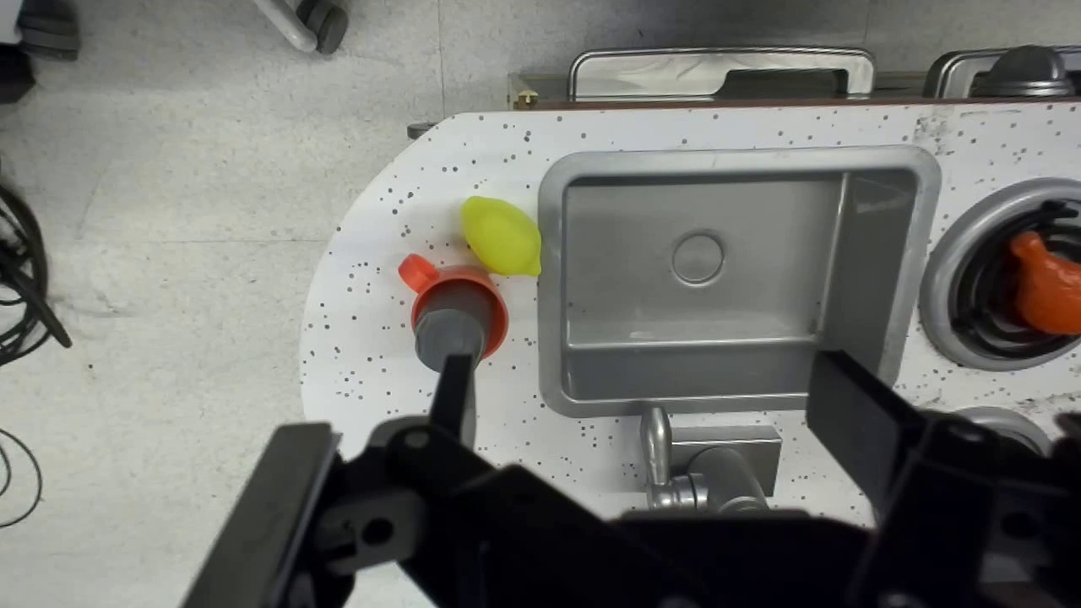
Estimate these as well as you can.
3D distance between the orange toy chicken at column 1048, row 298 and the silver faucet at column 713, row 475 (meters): 0.229
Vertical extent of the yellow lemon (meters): 0.031
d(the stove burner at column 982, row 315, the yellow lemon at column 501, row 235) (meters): 0.315
